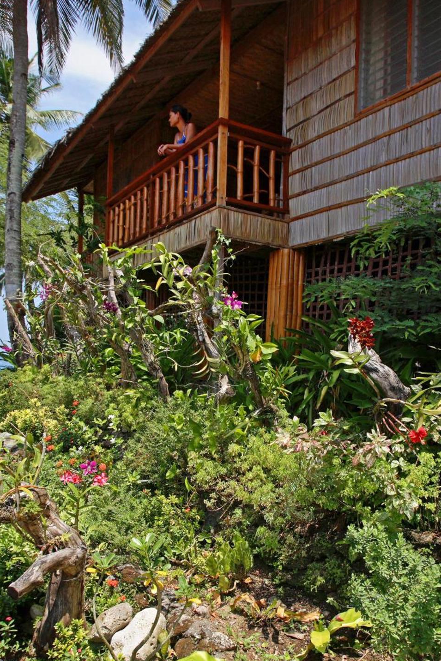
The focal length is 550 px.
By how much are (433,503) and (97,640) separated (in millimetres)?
1944

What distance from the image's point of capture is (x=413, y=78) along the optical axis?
5231 millimetres

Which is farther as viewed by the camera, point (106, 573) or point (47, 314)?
point (47, 314)

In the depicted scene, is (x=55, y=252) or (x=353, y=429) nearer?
(x=353, y=429)

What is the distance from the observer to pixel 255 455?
370 centimetres

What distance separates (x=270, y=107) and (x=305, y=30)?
3.07 metres

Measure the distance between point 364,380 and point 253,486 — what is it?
1.38m

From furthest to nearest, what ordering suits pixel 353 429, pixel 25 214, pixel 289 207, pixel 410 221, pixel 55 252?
pixel 25 214 > pixel 55 252 > pixel 289 207 > pixel 410 221 > pixel 353 429

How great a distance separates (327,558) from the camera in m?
3.12

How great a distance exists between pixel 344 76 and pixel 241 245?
214 centimetres

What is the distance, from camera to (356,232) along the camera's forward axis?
18.5 ft

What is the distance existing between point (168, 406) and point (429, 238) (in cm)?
284

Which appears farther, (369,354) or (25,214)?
(25,214)

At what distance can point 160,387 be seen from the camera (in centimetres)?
542

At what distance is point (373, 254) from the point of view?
4.77m

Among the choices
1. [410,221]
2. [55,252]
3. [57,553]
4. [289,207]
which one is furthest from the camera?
[55,252]

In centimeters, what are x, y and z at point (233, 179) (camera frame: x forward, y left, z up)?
(1038, -24, 283)

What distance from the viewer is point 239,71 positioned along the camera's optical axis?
853cm

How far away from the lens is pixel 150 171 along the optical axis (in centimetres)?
796

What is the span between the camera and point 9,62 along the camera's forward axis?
23.2 m

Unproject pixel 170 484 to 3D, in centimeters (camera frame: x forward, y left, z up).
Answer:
(415, 38, -115)

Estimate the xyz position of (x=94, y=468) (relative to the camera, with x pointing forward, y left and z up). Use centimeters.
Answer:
(422, 95, -105)

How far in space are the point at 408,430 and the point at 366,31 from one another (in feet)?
15.2
